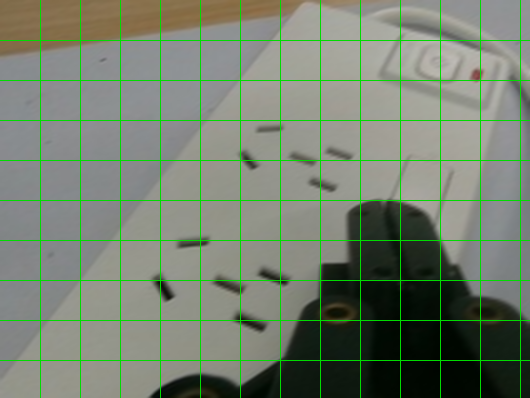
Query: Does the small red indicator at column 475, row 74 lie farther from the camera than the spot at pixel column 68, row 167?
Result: No
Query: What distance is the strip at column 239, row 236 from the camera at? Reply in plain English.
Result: Looks like 0.122 m.
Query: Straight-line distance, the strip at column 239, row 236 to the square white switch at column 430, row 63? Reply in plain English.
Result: ~0.092 m
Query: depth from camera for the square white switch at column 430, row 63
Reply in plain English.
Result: I'd say 0.154 m.
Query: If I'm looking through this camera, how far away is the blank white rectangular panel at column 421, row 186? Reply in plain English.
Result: I'd estimate 0.126 m.
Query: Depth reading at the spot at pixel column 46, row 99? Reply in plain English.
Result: The spot at pixel column 46, row 99 sits about 0.194 m away.
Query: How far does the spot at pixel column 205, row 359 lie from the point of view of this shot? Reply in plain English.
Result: Looks like 0.104 m.
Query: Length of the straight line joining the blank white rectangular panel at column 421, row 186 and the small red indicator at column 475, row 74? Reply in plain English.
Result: 0.055 m or so.
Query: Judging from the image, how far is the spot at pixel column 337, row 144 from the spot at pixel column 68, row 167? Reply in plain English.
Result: approx 0.097 m
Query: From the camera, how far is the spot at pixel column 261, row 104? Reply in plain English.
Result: Depth: 0.151 m.
